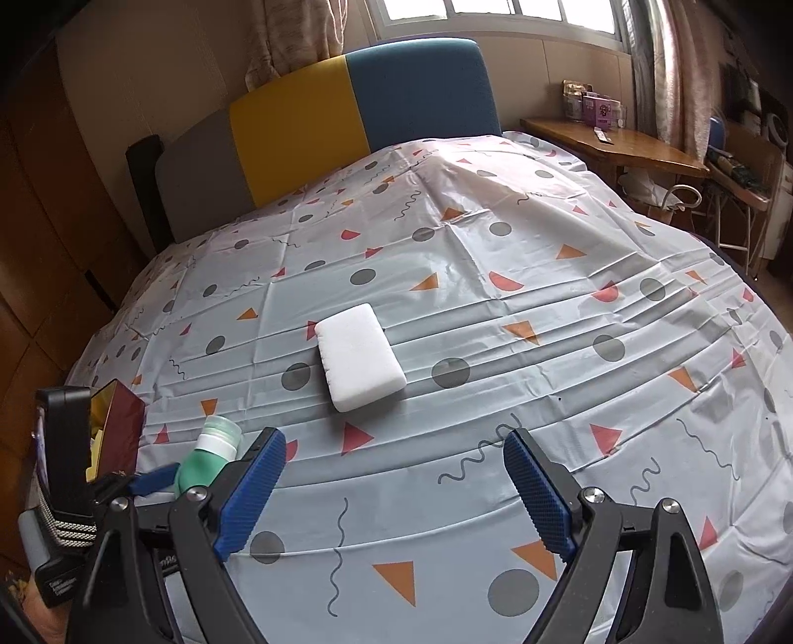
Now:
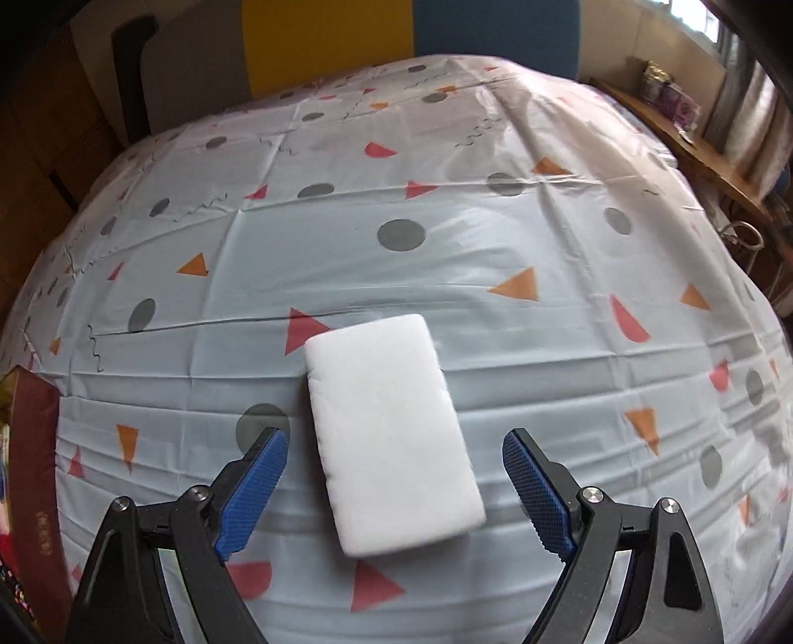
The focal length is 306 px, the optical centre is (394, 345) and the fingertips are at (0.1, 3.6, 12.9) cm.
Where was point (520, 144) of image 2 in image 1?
[433, 205]
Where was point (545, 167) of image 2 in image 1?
[449, 214]
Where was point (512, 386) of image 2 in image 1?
[423, 328]
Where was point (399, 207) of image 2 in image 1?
[361, 264]
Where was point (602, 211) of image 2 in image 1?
[488, 227]
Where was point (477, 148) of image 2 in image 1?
[406, 217]
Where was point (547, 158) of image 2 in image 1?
[450, 207]
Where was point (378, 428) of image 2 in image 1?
[348, 347]
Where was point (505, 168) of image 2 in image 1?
[423, 224]
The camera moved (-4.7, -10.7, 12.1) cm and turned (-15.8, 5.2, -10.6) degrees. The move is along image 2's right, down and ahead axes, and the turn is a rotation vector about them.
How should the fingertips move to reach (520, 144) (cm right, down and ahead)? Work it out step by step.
Same point in image 1: (433, 205)
Lens distortion: too large to triangulate
Estimated depth ≈ 21.4 cm
Right of the camera ≈ 11.4 cm
Down from the camera ≈ -18.1 cm
From the fingertips = (right, down, depth) - fingertips = (11.4, -18.1, 21.4) - (0.1, 3.6, 12.9) = (11.3, -21.7, 8.5) cm
If I closed now, would that point be between the fingertips? no
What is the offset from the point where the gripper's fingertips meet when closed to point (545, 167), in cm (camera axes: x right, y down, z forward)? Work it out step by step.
Same point in image 1: (449, 214)
Lens distortion: too large to triangulate
Estimated depth ≈ 20.3 cm
Right of the camera ≈ 12.9 cm
Down from the camera ≈ -15.2 cm
From the fingertips = (right, down, depth) - fingertips = (12.9, -15.2, 20.3) - (0.1, 3.6, 12.9) = (12.8, -18.8, 7.4) cm
If I closed now, would that point be between the fingertips? no
